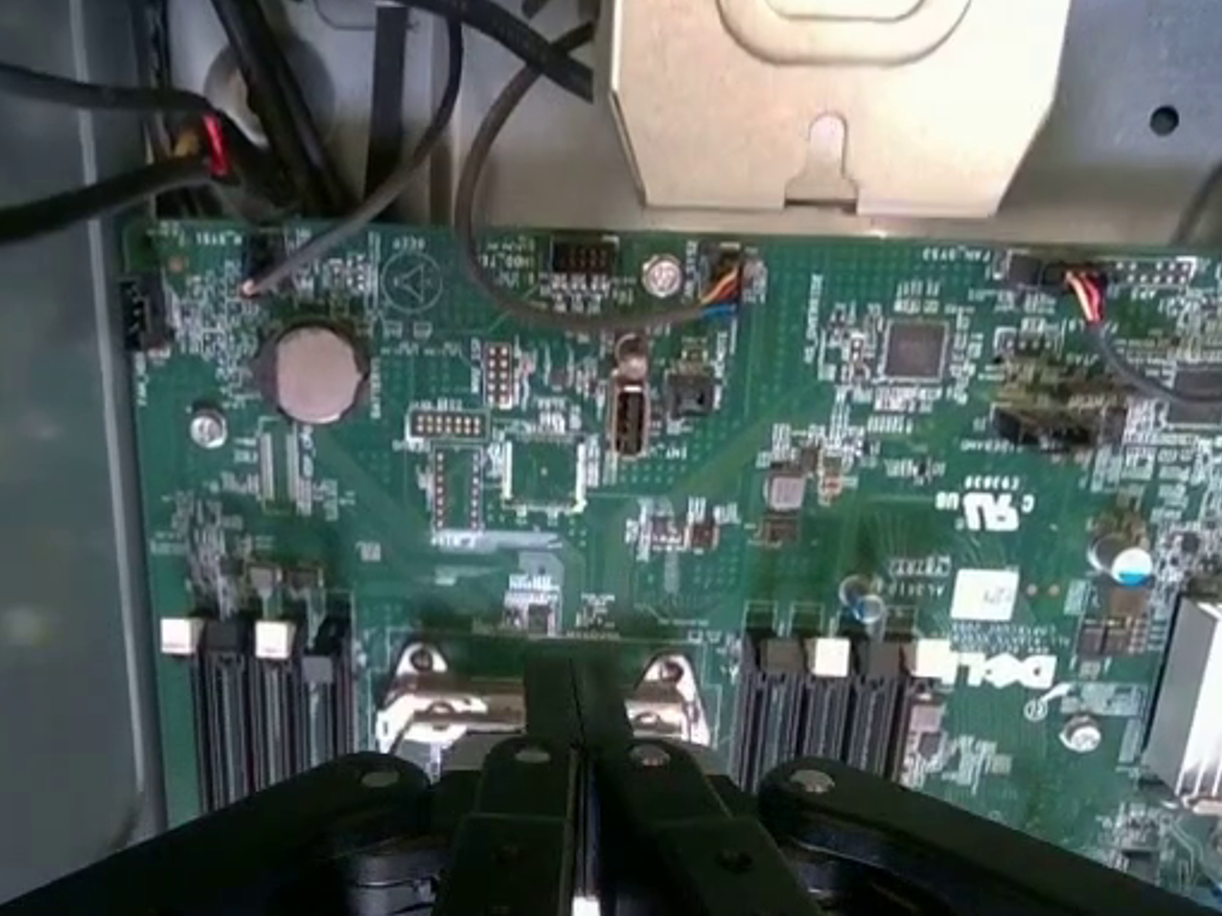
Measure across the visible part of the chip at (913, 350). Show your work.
Physical size ≈ 1.2 cm
Edge pixels: (886, 350), (945, 350)
Size in pixels = 945 - 886 = 59 px
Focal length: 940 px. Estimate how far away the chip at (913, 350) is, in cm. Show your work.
Depth = focal length × physical size / size in pixels = 940 × 1.2 / 59 = 19.1 cm
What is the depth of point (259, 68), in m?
0.185
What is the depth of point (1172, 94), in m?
0.186
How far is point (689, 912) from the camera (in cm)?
7.7
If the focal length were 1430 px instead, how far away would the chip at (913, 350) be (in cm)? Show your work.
Depth = focal length × physical size / size in pixels = 1430 × 1.2 / 59 = 29.1 cm
